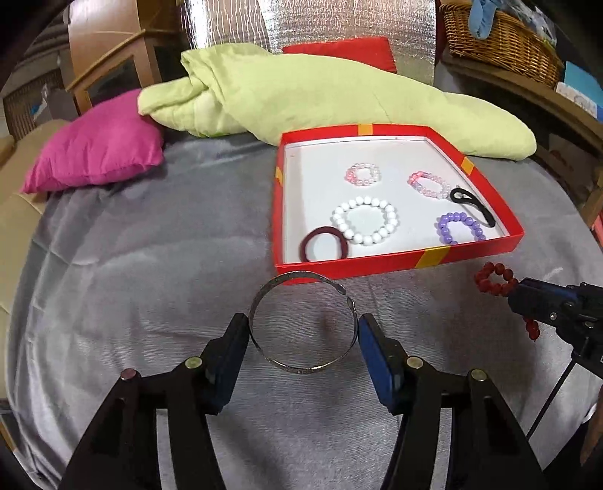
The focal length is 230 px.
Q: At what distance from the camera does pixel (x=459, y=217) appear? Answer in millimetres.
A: 207mm
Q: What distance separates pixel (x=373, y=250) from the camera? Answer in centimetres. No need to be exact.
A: 21cm
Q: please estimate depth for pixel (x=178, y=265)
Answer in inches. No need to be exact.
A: 9in
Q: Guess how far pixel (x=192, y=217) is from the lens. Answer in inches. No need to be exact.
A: 11in
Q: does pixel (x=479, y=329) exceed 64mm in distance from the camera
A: yep
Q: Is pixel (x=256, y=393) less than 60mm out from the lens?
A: nope
